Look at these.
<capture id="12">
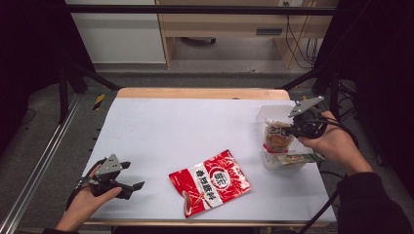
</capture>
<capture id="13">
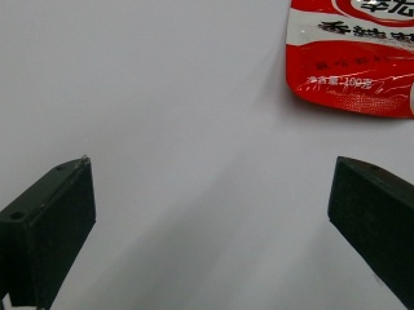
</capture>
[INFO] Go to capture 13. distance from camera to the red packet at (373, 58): 186 millimeters
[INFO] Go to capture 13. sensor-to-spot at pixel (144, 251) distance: 138 millimeters
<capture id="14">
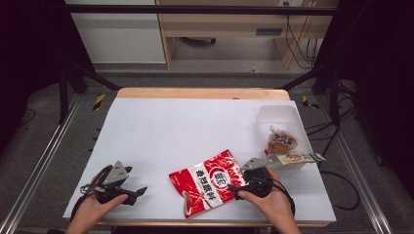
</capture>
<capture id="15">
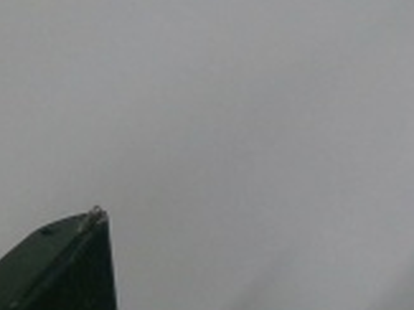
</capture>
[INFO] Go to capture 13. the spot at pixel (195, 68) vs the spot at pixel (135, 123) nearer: the spot at pixel (135, 123)
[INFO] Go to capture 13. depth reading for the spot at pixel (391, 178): 83 millimeters
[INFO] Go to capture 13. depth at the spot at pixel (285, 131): 183 millimeters
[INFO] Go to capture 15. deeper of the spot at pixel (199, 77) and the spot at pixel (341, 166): the spot at pixel (199, 77)
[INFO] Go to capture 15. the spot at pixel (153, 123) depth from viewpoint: 171 millimeters
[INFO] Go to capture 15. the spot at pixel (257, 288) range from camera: 133 millimeters
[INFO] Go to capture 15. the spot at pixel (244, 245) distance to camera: 141 millimeters
